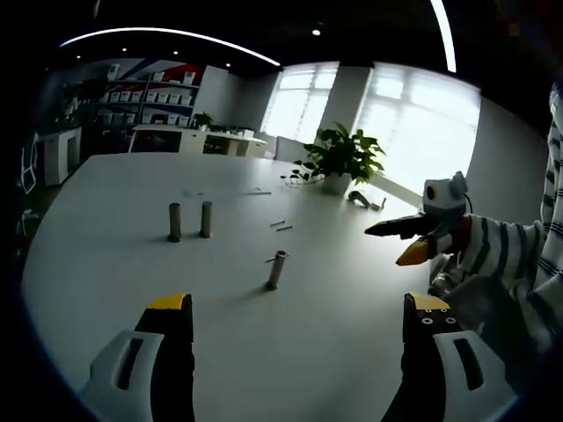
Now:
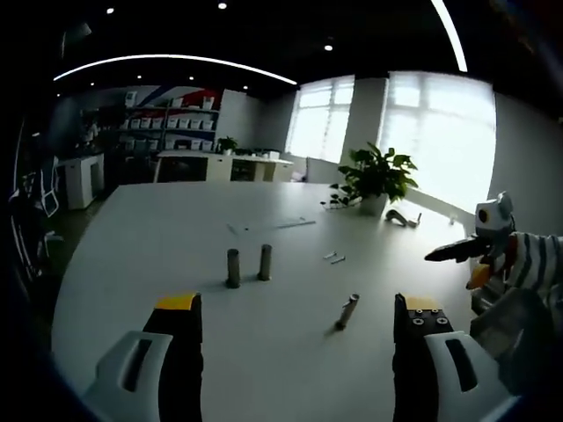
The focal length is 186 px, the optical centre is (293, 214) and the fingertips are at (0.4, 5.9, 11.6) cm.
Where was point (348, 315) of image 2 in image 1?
[277, 274]
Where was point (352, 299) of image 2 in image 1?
[278, 255]
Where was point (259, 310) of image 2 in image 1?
[193, 264]
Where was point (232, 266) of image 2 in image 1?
[173, 221]
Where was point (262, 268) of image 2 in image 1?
[203, 225]
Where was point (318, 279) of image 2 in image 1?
[258, 241]
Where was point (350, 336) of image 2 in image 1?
[280, 298]
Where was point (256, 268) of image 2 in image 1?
[198, 225]
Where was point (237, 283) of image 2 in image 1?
[177, 237]
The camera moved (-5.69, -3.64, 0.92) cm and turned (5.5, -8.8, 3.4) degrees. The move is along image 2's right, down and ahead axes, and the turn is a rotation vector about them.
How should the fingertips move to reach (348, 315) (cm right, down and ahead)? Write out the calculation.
In image 1: (277, 274)
Lens distortion: too large to triangulate
Depth ≈ 22.6 cm
Right of the camera ≈ 7.7 cm
Down from the camera ≈ 14.2 cm
From the fingertips = (right, down, depth) - fingertips = (7.7, 14.2, 22.6) - (0.4, 5.9, 11.6) = (7.3, 8.3, 11.0) cm
Between the fingers? no
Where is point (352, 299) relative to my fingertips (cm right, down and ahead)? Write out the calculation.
In image 1: (278, 255)
Lens distortion: too large to triangulate
Depth ≈ 21.7 cm
Right of the camera ≈ 7.6 cm
Down from the camera ≈ 11.1 cm
From the fingertips = (right, down, depth) - fingertips = (7.6, 11.1, 21.7) - (0.4, 5.9, 11.6) = (7.2, 5.2, 10.1) cm
Between the fingers? no
